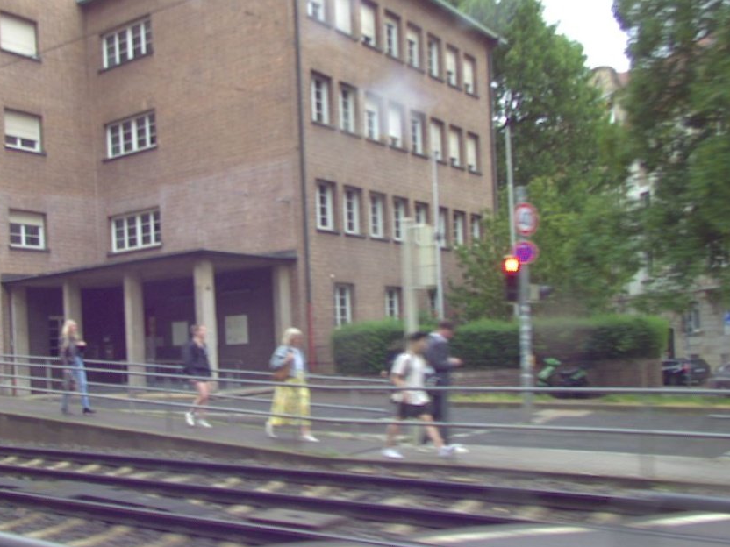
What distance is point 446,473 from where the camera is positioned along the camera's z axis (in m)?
10.6

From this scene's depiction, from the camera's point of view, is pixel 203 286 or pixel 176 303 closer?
pixel 203 286

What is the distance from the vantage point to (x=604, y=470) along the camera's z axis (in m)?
10.1

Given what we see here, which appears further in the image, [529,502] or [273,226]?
[273,226]

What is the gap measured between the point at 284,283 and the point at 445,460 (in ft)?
55.0

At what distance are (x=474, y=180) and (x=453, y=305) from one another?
7.18 metres

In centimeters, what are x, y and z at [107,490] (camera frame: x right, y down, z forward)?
(-283, 234, 928)

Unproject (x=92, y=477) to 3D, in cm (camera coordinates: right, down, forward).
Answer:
(-374, 273, 1153)

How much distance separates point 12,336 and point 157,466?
61.3ft

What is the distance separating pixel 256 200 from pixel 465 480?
1964 centimetres

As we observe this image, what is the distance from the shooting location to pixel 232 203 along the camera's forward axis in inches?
1136

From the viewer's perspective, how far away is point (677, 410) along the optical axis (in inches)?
700

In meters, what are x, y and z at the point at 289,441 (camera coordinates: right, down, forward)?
(-1.11, 2.43, 13.00)

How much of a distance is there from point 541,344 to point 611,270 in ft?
13.7

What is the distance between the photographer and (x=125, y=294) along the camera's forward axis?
3113 cm

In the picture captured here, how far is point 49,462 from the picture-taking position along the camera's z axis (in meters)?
12.7

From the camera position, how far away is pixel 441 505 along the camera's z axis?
30.1ft

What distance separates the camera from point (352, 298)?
30339 mm

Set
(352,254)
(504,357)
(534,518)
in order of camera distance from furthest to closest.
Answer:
1. (352,254)
2. (504,357)
3. (534,518)

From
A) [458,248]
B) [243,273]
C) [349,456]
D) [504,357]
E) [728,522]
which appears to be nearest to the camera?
[728,522]

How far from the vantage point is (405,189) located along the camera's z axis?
112 ft

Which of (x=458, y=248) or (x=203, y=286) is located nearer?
(x=203, y=286)

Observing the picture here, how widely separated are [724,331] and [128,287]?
3963 centimetres
